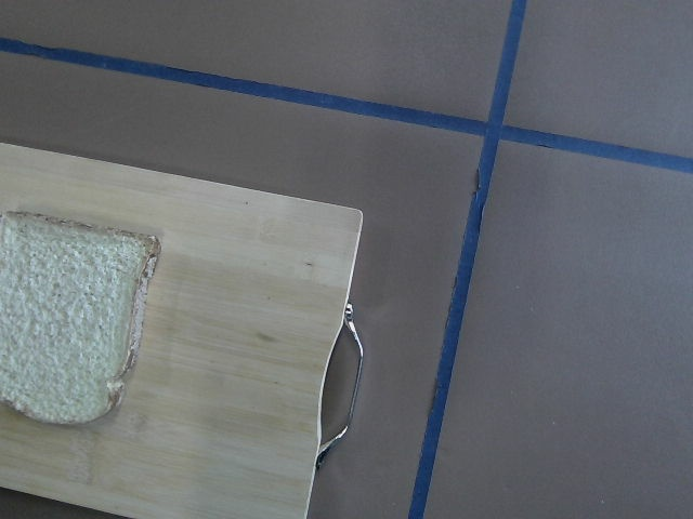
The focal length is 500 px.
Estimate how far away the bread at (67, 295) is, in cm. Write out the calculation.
True size ≈ 14.3 cm
Edge pixels: (44, 421), (81, 224)
Apparent size = √((81 − 44)² + (421 − 224)²) = 200 px
Distance = focal length × true size / apparent size = 500 × 14.3 / 200 = 35.8 cm
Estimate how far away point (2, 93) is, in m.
0.38
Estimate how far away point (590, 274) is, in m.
0.35
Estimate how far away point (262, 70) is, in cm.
37.1
